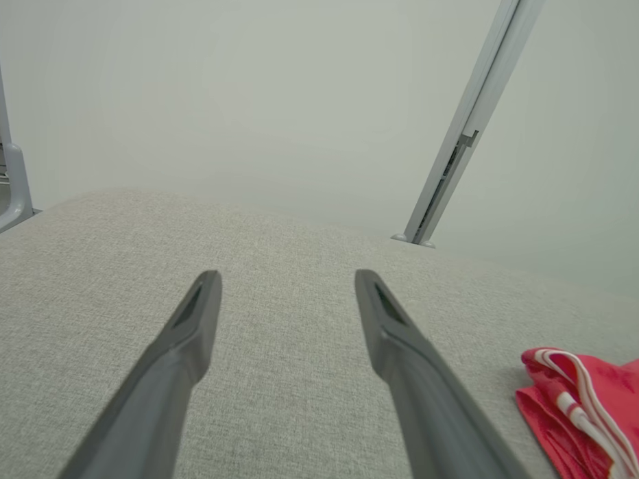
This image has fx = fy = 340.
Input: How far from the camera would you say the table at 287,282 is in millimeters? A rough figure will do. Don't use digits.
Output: three hundred fourteen millimetres
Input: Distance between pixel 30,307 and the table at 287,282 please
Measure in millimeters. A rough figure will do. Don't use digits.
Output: two hundred one millimetres
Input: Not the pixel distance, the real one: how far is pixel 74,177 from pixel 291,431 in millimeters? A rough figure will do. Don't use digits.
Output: nine hundred twenty-three millimetres
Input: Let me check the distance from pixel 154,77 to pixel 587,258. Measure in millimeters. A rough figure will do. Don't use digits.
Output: one thousand one hundred eighteen millimetres
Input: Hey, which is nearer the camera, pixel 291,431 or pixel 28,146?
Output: pixel 291,431
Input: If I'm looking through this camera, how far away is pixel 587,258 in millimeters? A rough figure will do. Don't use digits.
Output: eight hundred sixty-eight millimetres
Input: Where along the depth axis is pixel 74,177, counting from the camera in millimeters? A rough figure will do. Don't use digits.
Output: eight hundred nineteen millimetres
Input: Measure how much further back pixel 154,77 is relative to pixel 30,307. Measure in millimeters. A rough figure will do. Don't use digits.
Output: four hundred ninety-seven millimetres
